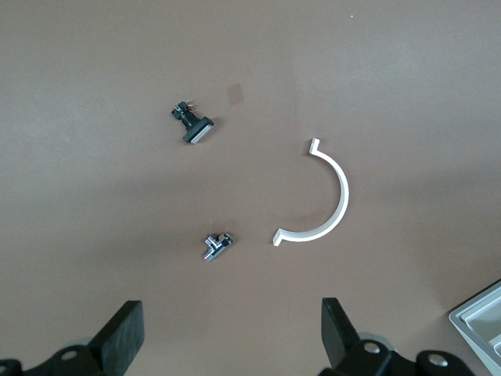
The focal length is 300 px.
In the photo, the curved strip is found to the right of the gripper.
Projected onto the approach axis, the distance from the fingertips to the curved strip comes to 36 cm.
